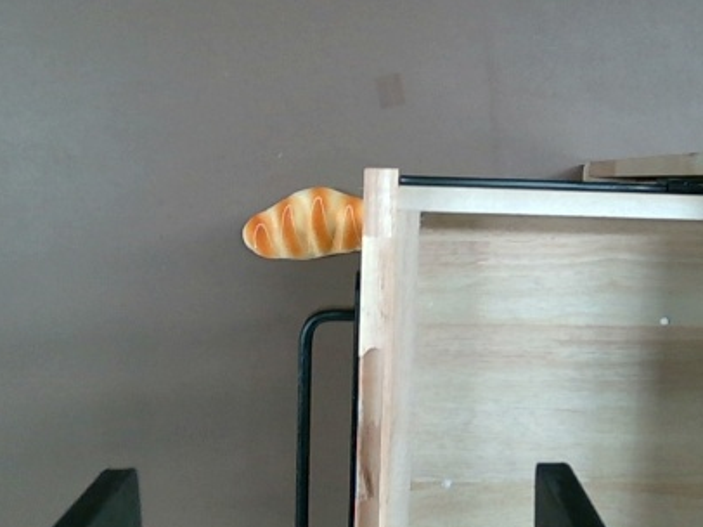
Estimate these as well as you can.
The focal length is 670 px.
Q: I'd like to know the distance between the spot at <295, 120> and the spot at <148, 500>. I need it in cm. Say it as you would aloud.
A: thirty-nine centimetres
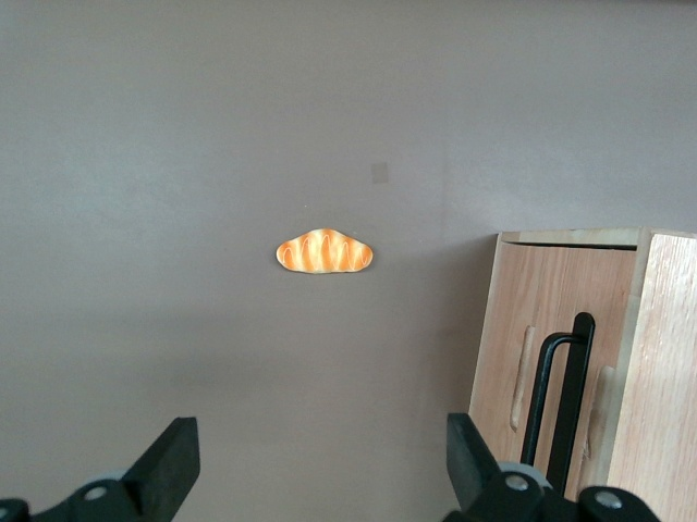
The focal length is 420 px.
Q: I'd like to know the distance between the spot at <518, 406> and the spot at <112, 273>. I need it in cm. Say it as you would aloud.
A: fifty-nine centimetres
